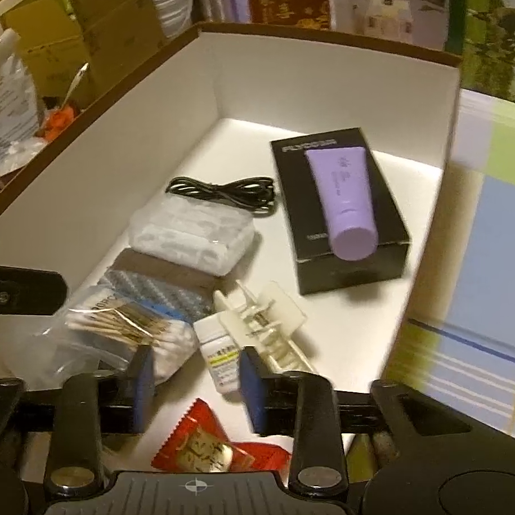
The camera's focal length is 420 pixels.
Rotate the picture so its right edge becomes the top. Is the small white bottle at (x=219, y=349) now below or above the purple tube?
1. above 2. below
2. below
If you kept only the pixel columns with index below width / 2, would the purple tube still be visible?
1. yes 2. no
2. no
If the items were listed from top to bottom as they appear in the image, would the small white bottle at (x=219, y=349) come after the purple tube?
1. yes 2. no
1. yes
In a y-up frame laid over the photo, is the y component of the offset vector from the purple tube toward the small white bottle at (x=219, y=349) negative or positive?
1. negative 2. positive
1. negative
